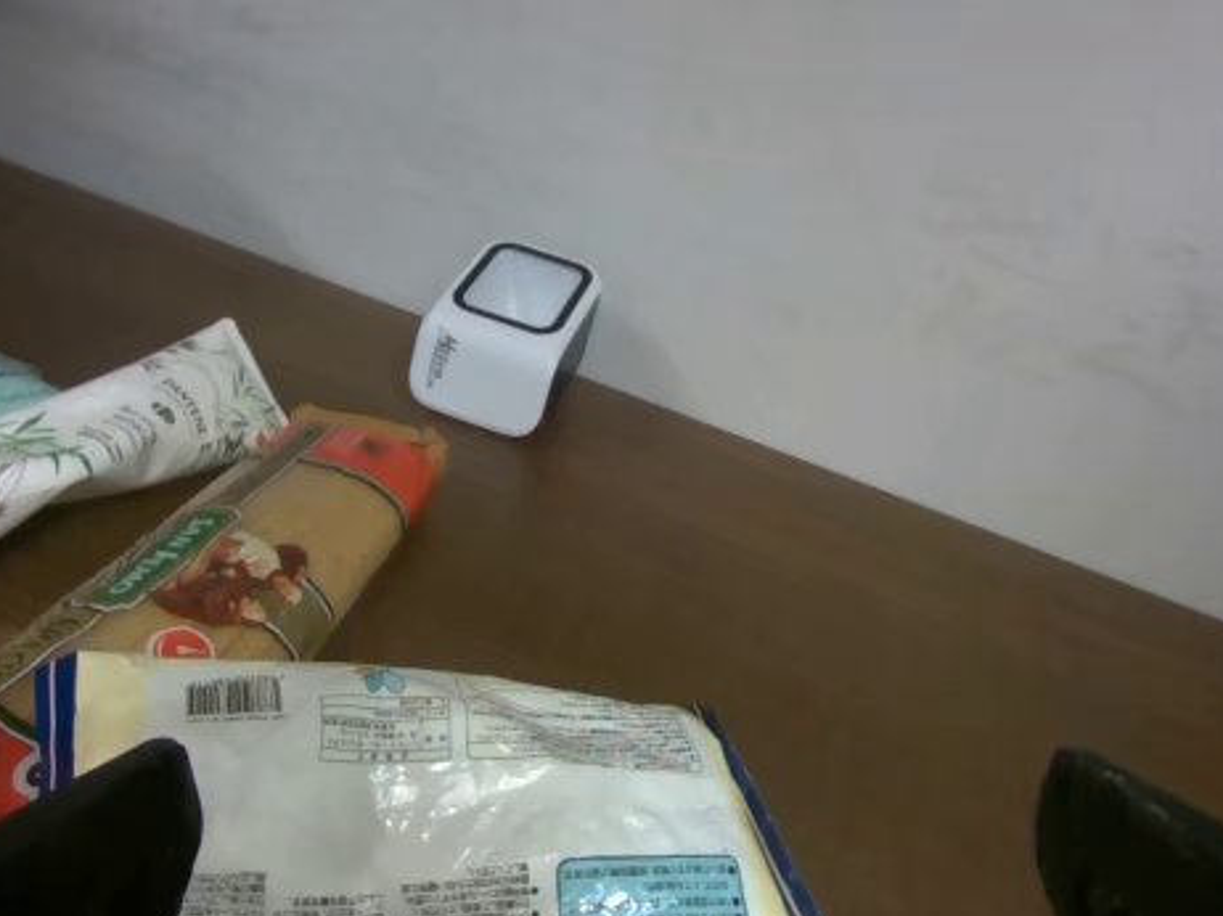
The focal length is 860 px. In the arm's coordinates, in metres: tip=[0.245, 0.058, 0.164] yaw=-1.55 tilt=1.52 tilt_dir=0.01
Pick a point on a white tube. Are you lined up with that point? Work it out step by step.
White tube: pixel (70, 451)
Where the gripper would land if lowered vertically: below the picture
Error right in the picture ≈ -0.199 m
Error up in the picture ≈ 0.243 m
Picture right, in the arm's axes = (cos(yaw), sin(yaw)) = (cos(-1.55), sin(-1.55)) = (0.021, -1.000)
Picture up, in the arm's axes = (-sin(yaw), cos(yaw)) = (1.000, 0.021)
Move = error right × picture right + error up × picture up = -0.199 × (0.021, -1.000) + 0.243 × (1.000, 0.021) = (0.239, 0.204) m
Target = tip + move = (0.245, 0.058) + (0.239, 0.204) = (0.484, 0.262) m
Distance to move = √(0.239² + 0.204²) = 0.314 m
Lined up (within 0.02 m)? 0.314 ≥ 0.02, so no
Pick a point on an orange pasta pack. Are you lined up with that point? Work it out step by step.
Orange pasta pack: pixel (176, 610)
Where the gripper would land if lowered vertically: below the picture
Error right in the picture ≈ -0.123 m
Error up in the picture ≈ 0.172 m
Picture right, in the arm's axes = (cos(yaw), sin(yaw)) = (cos(-1.55), sin(-1.55)) = (0.021, -1.000)
Picture up, in the arm's axes = (-sin(yaw), cos(yaw)) = (1.000, 0.021)
Move = error right × picture right + error up × picture up = -0.123 × (0.021, -1.000) + 0.172 × (1.000, 0.021) = (0.169, 0.127) m
Target = tip + move = (0.245, 0.058) + (0.169, 0.127) = (0.414, 0.185) m
Distance to move = √(0.169² + 0.127²) = 0.211 m
Lined up (within 0.02 m)? 0.211 ≥ 0.02, so no
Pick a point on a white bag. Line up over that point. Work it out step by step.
White bag: pixel (387, 798)
Where the gripper would land if lowered vertically: below the picture
Error right in the picture ≈ -0.035 m
Error up in the picture ≈ 0.111 m
Picture right, in the arm's axes = (cos(yaw), sin(yaw)) = (cos(-1.55), sin(-1.55)) = (0.021, -1.000)
Picture up, in the arm's axes = (-sin(yaw), cos(yaw)) = (1.000, 0.021)
Move = error right × picture right + error up × picture up = -0.035 × (0.021, -1.000) + 0.111 × (1.000, 0.021) = (0.110, 0.037) m
Target = tip + move = (0.245, 0.058) + (0.110, 0.037) = (0.355, 0.095) m
Distance to move = √(0.110² + 0.037²) = 0.116 m
Lined up before the move (within 0.02 m)? 0.116 ≥ 0.02, so no
